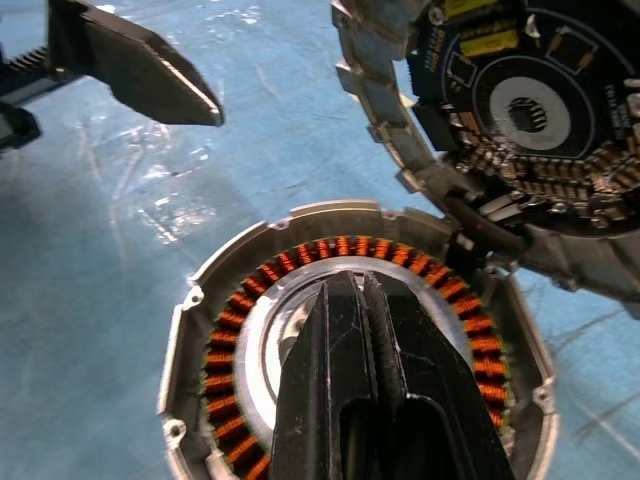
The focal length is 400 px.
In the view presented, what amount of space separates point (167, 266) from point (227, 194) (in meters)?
0.04

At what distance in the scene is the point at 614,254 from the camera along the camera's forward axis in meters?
0.08

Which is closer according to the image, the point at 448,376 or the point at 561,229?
the point at 448,376

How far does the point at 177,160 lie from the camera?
0.20m

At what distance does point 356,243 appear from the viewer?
0.12 meters

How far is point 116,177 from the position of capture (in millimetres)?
196

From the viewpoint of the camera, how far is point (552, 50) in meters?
0.07

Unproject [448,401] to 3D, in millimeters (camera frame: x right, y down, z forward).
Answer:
(20, 24, 60)

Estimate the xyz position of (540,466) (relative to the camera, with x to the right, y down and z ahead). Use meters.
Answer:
(0.047, 0.046, 0.083)

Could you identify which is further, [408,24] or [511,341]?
[511,341]

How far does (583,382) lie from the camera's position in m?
0.12

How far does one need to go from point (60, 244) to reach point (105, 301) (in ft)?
0.14

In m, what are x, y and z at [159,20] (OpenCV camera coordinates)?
(-0.129, -0.186, 0.321)

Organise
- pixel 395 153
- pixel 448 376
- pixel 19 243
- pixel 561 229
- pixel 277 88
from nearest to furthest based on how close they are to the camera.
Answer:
pixel 448 376
pixel 561 229
pixel 395 153
pixel 19 243
pixel 277 88

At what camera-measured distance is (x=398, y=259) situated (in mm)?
119

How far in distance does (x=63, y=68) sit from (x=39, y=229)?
0.250 feet

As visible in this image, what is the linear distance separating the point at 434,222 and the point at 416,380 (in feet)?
0.22

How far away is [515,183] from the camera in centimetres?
9.0

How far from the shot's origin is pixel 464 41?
7.7cm

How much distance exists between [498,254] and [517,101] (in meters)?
0.04

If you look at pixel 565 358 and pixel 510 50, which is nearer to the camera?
pixel 510 50

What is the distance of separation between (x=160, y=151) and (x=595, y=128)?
0.19 m

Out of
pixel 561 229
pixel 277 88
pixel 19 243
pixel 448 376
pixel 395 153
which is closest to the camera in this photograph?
pixel 448 376
